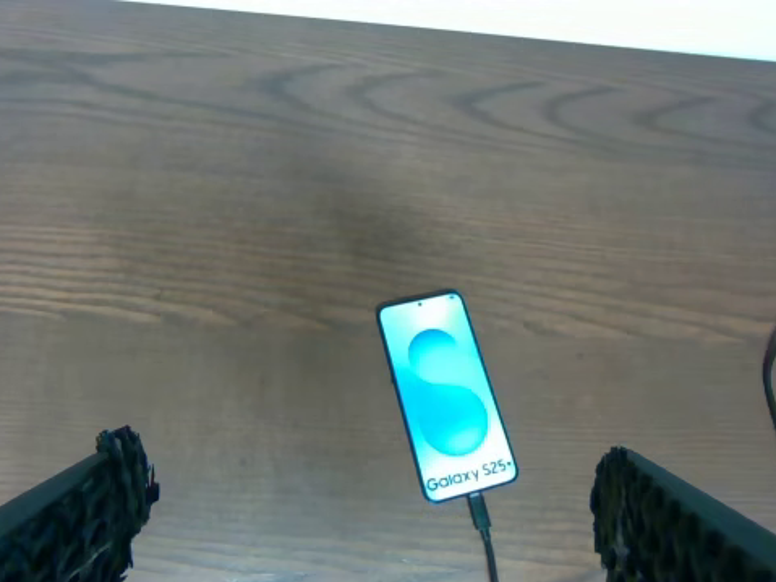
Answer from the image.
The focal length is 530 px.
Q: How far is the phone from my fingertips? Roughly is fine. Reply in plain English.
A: Looks like 34 centimeters.
